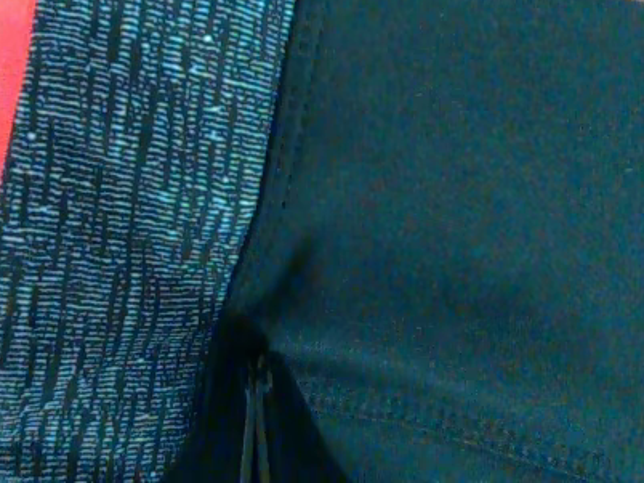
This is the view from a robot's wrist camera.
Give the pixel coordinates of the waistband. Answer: (132, 180)
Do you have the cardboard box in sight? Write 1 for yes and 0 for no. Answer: 0
